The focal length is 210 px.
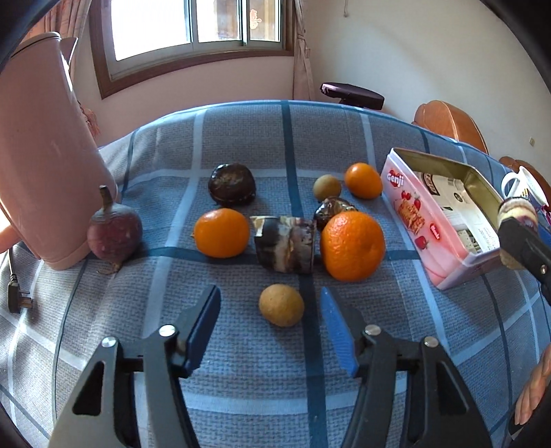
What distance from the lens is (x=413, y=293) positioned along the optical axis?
13.3 cm

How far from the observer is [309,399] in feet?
0.305

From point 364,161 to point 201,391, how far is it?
0.904ft

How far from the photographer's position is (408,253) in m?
0.159

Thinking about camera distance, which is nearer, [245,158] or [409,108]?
[245,158]

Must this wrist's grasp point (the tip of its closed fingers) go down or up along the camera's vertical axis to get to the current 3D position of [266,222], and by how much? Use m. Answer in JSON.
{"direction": "up", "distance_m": 0.044}

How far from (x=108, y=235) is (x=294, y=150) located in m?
0.204

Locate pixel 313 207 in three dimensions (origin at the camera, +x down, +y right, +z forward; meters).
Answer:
(-0.027, 0.042, 0.195)

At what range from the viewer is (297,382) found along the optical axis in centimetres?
10.0

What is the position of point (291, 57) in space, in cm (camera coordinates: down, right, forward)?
(-177.7, 22.4, 153.2)

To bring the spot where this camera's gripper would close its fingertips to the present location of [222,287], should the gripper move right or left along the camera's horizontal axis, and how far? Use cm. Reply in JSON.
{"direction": "left", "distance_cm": 3.2}

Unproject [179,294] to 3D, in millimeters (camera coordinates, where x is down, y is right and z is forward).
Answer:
(41, -63, 133)

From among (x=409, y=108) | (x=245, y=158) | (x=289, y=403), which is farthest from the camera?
(x=409, y=108)

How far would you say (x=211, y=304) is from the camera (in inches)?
3.74

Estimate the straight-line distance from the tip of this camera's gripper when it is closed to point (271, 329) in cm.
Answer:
2.5

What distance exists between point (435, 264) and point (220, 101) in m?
1.442

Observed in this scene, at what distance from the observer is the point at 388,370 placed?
5.0cm

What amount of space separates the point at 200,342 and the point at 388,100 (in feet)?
8.506

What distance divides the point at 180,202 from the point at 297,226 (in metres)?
0.122

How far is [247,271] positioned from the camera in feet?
0.487

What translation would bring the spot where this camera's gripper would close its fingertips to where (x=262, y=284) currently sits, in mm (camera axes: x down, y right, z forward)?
(-1, -4, 12)

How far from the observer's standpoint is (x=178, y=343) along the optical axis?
67 mm

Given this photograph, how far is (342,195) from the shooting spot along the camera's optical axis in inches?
8.14

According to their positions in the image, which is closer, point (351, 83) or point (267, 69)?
point (267, 69)

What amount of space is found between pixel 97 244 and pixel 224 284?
0.347 feet

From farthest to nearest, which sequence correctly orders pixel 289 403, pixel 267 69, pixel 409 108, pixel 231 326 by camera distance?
pixel 409 108 > pixel 267 69 > pixel 231 326 > pixel 289 403

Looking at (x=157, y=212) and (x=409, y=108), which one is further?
(x=409, y=108)
